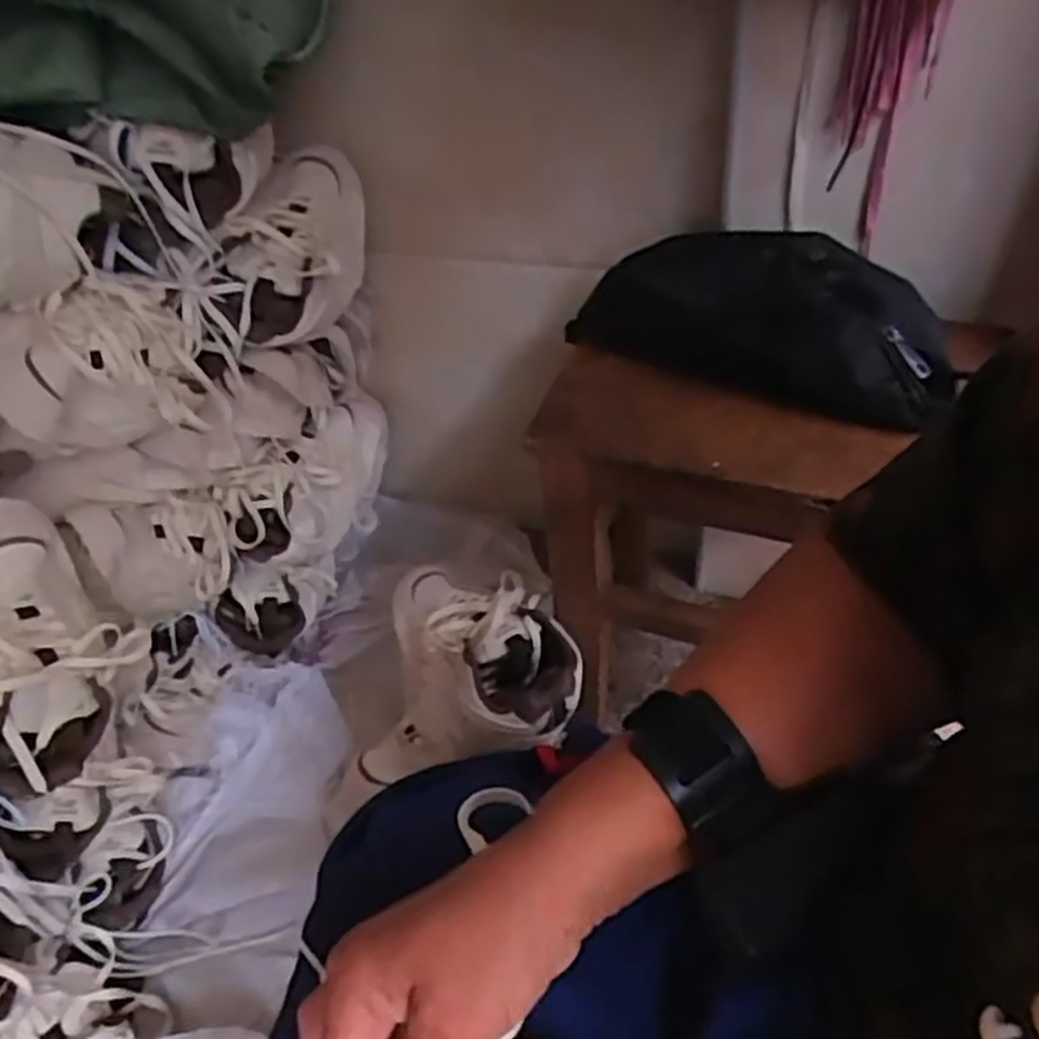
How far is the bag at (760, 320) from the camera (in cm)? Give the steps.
Endpoints: (593, 288), (956, 391)
Physical span ~ 28.6 cm
Apparent span = sqrt((956 - 593)**2 + (391 - 288)**2) = 377 px
Focal length ~ 850 px
Distance = focal length * physical span / apparent span = 850 * 28.6 / 377 = 64.5 cm
